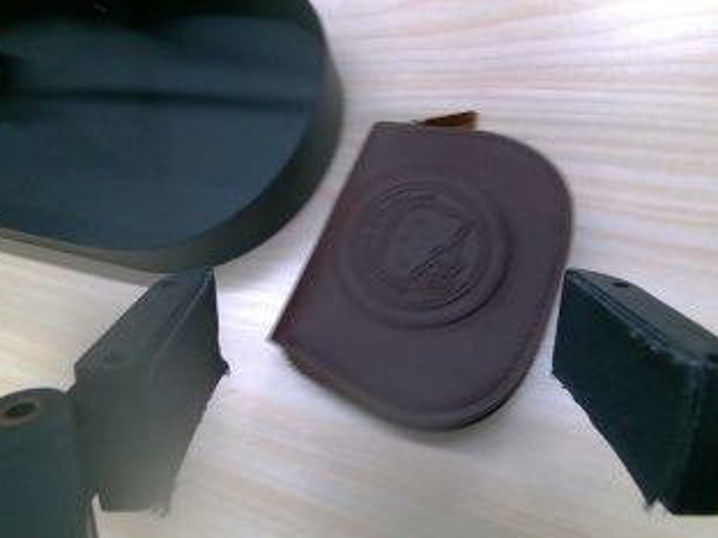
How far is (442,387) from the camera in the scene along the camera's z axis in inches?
6.14

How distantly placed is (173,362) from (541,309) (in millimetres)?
119

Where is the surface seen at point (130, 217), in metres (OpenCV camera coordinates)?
(-0.111, -0.025, 0.238)

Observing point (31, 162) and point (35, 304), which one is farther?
point (31, 162)

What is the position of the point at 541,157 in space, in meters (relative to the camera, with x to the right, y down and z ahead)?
(0.064, -0.039, 0.176)

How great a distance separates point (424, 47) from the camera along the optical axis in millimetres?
234

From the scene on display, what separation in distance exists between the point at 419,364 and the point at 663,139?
0.132 metres

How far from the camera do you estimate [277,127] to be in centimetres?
23.5

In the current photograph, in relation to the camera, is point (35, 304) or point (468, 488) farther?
point (35, 304)

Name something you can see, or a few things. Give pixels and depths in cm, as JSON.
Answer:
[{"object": "dark brown leather pouch", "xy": [438, 267], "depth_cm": 16.9}, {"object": "black oval tray", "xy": [304, 164], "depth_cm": 20.3}]

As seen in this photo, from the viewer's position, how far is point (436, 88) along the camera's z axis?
22.5 centimetres

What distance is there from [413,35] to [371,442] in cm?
18.4

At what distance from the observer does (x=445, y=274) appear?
16.8 centimetres

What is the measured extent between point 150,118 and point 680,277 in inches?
9.74

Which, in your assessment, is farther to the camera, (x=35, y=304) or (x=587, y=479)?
(x=35, y=304)

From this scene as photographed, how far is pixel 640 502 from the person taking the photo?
0.158m

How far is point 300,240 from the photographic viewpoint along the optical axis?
0.215 meters

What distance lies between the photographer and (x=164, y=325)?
7.8cm
